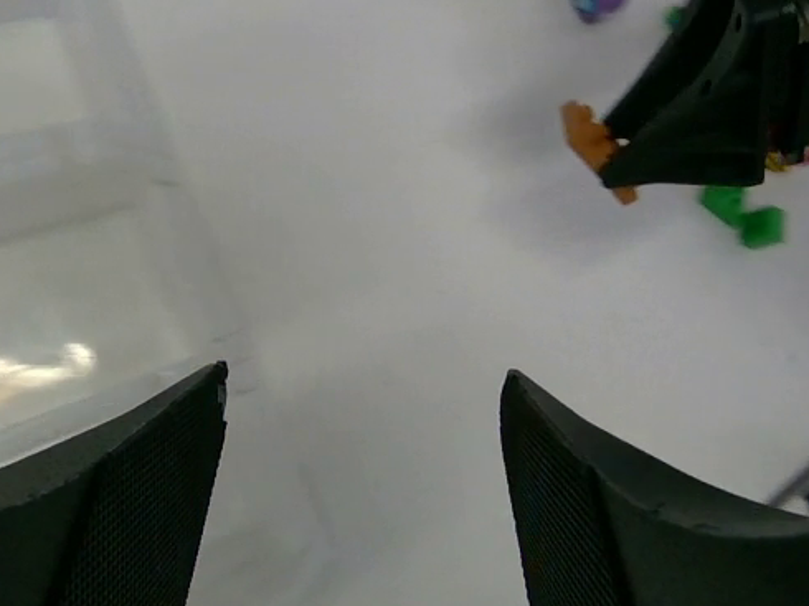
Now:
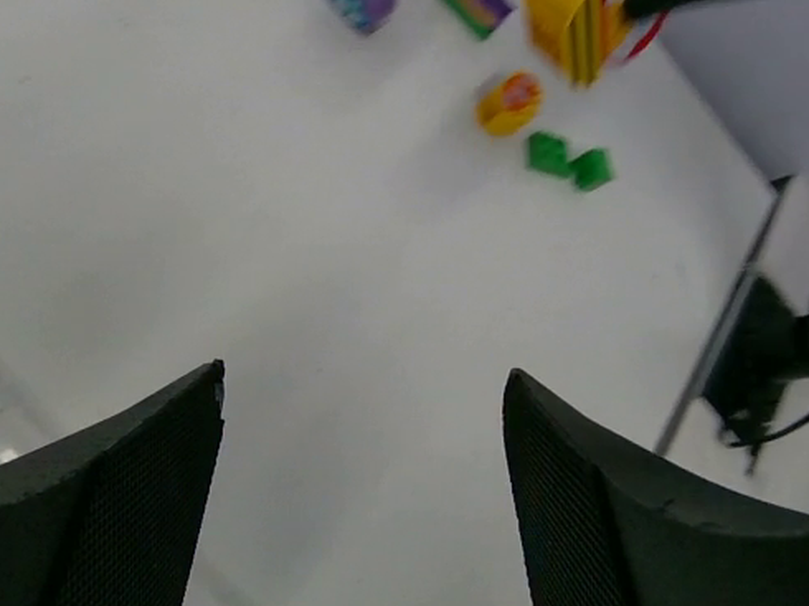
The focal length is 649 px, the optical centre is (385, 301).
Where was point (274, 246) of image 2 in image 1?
[441, 166]
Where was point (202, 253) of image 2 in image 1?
[377, 143]
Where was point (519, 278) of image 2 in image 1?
[655, 298]
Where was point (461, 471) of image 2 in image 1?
hidden
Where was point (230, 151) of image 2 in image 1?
[433, 69]
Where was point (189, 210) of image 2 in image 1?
[379, 103]
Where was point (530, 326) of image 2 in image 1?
[651, 347]
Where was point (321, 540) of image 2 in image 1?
[386, 445]
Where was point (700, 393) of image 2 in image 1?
[804, 495]
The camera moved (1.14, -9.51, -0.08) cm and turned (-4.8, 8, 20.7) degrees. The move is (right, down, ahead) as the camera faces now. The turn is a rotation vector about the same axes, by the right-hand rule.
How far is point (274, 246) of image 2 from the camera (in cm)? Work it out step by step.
Same point in image 1: (441, 166)
Lens distortion: small
Corrected for the turn = (441, 166) rotated by (4.8, -8, -20.7) degrees = (290, 114)
Shift in y = 114 − 246 = -132 px
Pixels from centre = 114 − 301 = -187 px
Depth = (focal length × move down − pixels from centre × move ahead) / shift = (649 × (-9.51) − (-187) × (-0.08)) / (-132) = (-6171.99 − 14.96) / (-132) = -6186.95 / (-132) = 46.9 cm
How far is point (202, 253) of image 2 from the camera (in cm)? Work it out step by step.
Same point in image 1: (377, 143)
Lens distortion: small
Corrected for the turn = (377, 143) rotated by (4.8, -8, -20.7) degrees = (218, 112)
Shift in y = 112 − 253 = -141 px
Pixels from centre = 112 − 301 = -189 px
Depth = (focal length × move down − pixels from centre × move ahead) / shift = (649 × (-9.51) − (-189) × (-0.08)) / (-141) = (-6171.99 − 15.12) / (-141) = -6187.11 / (-141) = 43.9 cm
